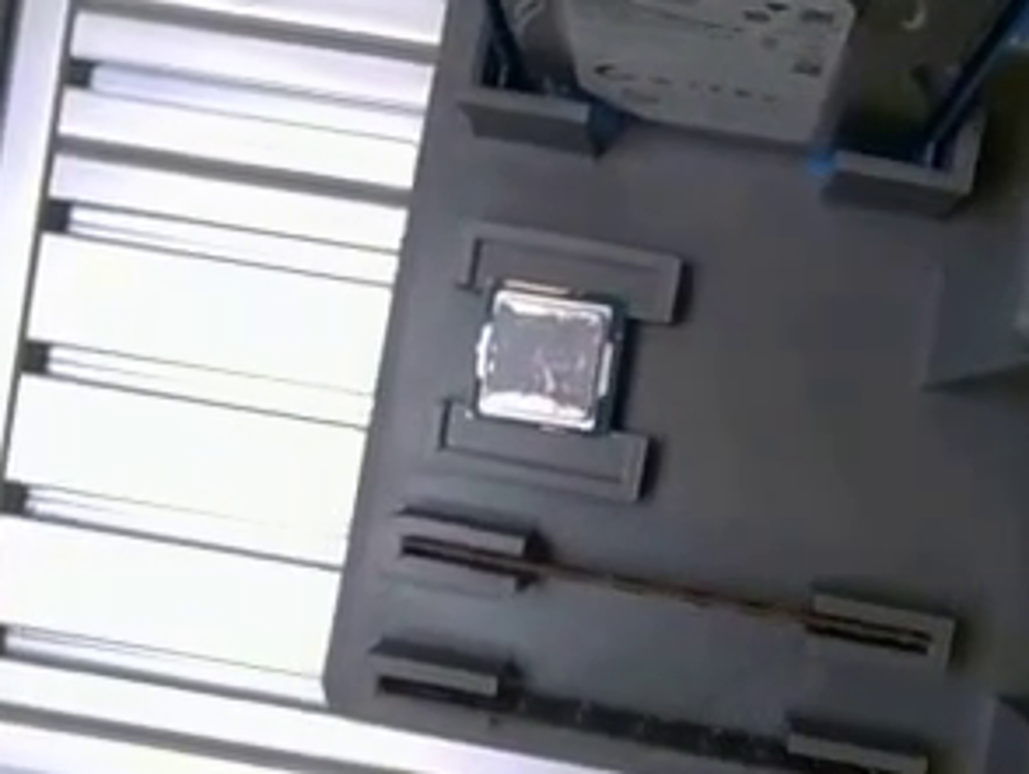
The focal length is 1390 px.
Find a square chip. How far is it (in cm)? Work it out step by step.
Location: (547, 355)
Edges: (477, 348), (615, 368)
Span in the image = √((615 − 477)² + (368 − 348)²) = 139 px
True span ≈ 3.6 cm
Depth = focal length × true span ÷ span in the image = 1390 × 3.6 ÷ 139 = 36.0 cm
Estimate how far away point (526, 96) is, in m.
0.33
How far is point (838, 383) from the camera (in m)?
0.37
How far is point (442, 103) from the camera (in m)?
0.37
